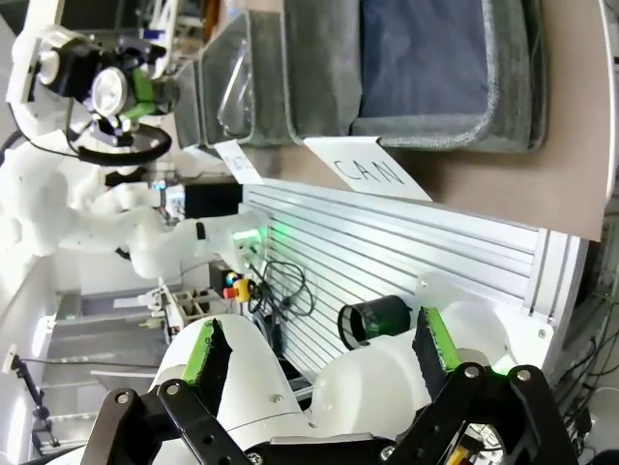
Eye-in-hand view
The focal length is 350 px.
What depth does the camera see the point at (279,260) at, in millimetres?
945 millimetres
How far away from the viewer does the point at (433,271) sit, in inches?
17.5 inches
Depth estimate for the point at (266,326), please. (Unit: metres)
1.041 metres
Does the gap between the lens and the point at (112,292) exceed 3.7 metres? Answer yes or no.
Yes
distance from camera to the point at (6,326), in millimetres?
2635 millimetres
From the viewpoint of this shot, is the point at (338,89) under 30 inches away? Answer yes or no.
Yes
